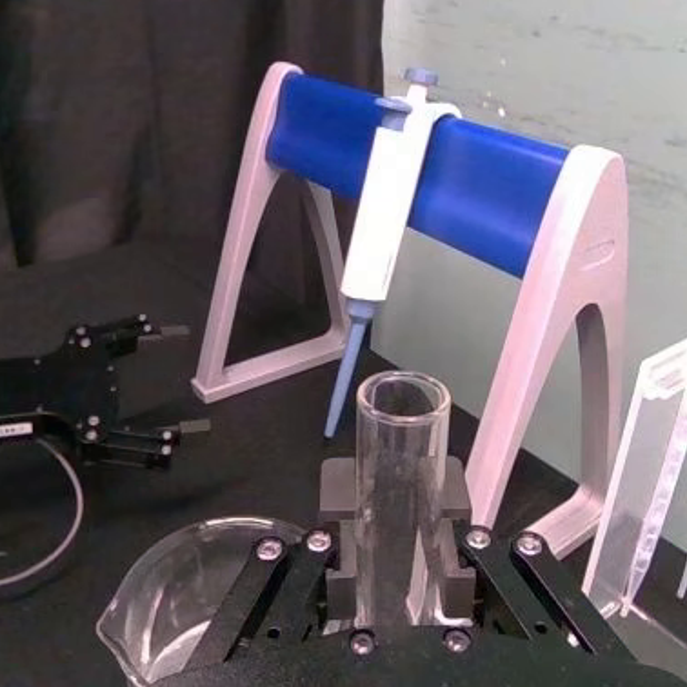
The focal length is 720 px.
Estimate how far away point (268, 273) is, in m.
1.03
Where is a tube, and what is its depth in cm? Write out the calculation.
Position in the image: (404, 406)
Edges: (359, 499), (441, 500)
Span in pixels = sqrt((441 - 359)^2 + (500 - 499)^2) = 82 px
Physical span ≈ 1.6 cm
Depth = focal length * physical span / span in pixels = 720 * 1.6 / 82 = 14.0 cm
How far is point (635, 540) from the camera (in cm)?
37.9
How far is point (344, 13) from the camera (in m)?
0.91
